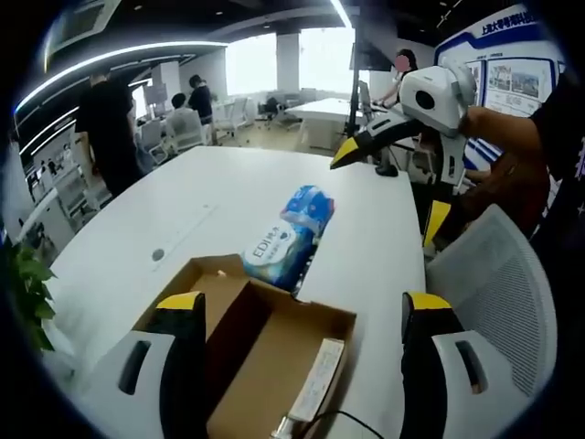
1. The point at 397,182 from the point at 357,74, distance? Answer in feet.
~2 feet
2. How far does the point at 282,78 lie from the point of view of this shot? Answer in feet.
~13 feet
3. does the point at 357,74 exceed 2 feet in distance from the camera
yes
4. What is the direct line distance between the point at 303,85 and the point at 194,225? Answer in feet.
~16 feet
5. Which is farther out, the point at 194,225 or the point at 303,85?
the point at 303,85
6. Is it the case that the point at 284,133 lies farther from the camera than the point at 202,133?
yes
7. Checking: how far is the point at 397,182 from my camera right now? Answer in feet.
~2 feet
